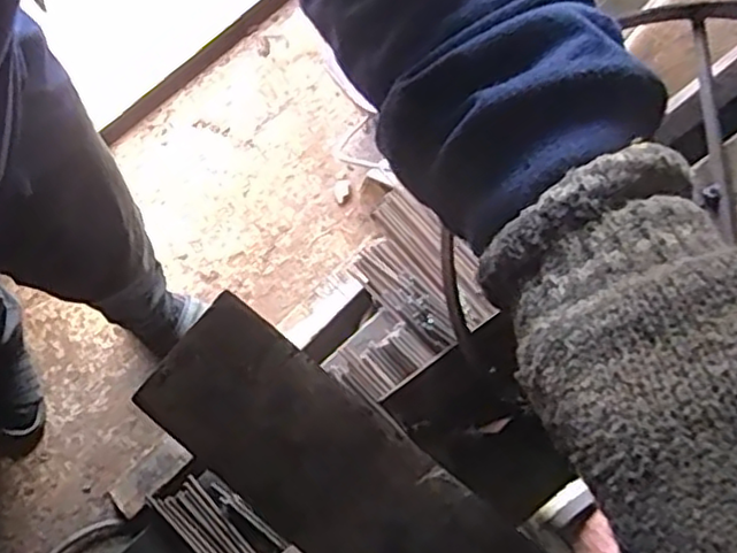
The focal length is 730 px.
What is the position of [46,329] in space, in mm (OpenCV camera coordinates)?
(-552, 92, 1169)

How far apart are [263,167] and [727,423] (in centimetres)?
120.5

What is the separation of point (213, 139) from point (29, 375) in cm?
53.2

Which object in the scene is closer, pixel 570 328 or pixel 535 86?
pixel 570 328

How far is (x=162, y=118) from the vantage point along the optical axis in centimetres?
130.1

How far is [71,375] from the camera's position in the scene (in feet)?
3.81

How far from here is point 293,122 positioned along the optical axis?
135.2 cm

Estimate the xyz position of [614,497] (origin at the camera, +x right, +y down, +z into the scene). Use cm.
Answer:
(5.2, 4.8, 17.6)

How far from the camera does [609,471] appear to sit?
6.97 inches

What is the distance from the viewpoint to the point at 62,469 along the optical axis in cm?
111.7

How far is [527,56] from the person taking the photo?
235 millimetres

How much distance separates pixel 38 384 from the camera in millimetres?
1139

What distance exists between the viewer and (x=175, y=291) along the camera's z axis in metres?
1.22

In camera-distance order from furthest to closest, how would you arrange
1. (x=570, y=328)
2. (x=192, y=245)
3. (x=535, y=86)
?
(x=192, y=245), (x=535, y=86), (x=570, y=328)

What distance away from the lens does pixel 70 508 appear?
3.616 feet

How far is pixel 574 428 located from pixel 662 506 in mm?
25

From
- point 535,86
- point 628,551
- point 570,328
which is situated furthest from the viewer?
point 535,86

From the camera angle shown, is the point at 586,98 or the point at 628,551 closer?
the point at 628,551

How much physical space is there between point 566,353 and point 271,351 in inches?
3.68

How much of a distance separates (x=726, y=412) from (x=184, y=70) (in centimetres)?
128.4

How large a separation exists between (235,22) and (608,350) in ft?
4.11

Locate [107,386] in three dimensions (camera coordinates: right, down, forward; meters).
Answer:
(-0.441, 0.187, 1.168)

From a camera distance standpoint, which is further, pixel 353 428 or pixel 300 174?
pixel 300 174
